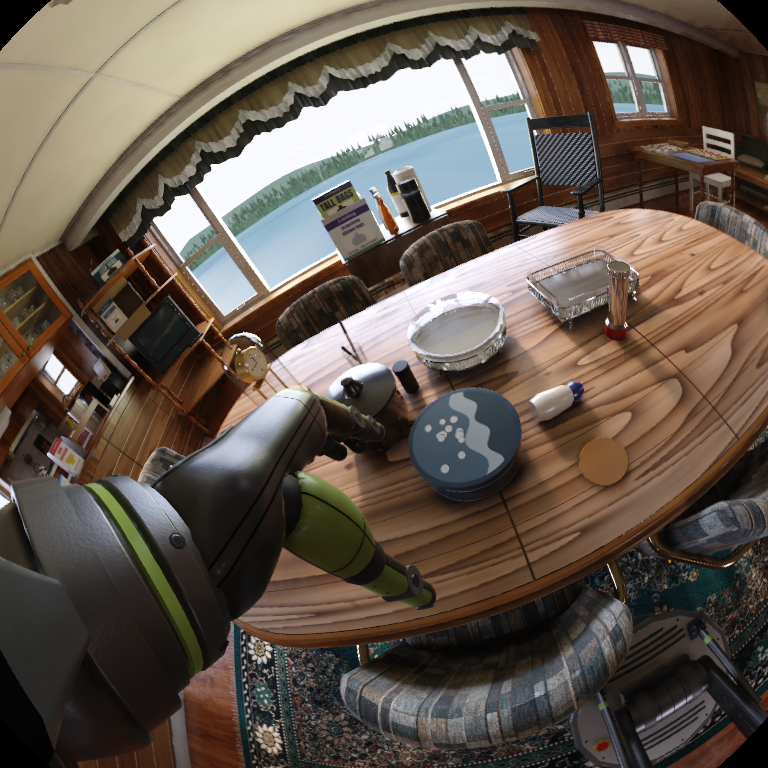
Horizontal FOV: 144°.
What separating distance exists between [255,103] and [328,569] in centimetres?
245.7

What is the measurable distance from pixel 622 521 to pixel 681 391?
0.29 meters

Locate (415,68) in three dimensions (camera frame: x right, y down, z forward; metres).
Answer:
(0.218, -2.180, 1.301)

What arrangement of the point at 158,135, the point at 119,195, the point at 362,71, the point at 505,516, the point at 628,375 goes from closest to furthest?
the point at 505,516
the point at 628,375
the point at 158,135
the point at 362,71
the point at 119,195

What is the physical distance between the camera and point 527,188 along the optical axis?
2062 millimetres

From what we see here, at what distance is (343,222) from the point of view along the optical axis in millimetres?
1521

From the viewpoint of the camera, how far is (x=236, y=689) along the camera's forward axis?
0.86 metres

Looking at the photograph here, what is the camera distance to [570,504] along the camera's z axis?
1.275 ft

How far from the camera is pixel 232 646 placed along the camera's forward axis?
105.2cm

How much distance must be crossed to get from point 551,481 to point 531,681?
31.5 cm

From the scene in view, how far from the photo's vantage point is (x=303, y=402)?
0.13 m

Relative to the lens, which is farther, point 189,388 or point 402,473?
point 189,388

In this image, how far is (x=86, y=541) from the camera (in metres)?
0.03

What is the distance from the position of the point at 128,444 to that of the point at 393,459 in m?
2.02

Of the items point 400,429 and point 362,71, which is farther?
point 362,71

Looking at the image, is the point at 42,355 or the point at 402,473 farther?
the point at 42,355

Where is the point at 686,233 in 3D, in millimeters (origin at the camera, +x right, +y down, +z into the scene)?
(1074, -534, 606)

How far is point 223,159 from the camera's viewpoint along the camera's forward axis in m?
1.55

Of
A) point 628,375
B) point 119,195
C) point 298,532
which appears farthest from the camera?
point 119,195

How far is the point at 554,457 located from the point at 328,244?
8.49 meters

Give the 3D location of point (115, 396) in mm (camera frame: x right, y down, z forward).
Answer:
(-1832, 85, 1525)

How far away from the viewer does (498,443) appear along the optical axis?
17.40 inches

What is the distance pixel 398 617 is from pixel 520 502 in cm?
26.7
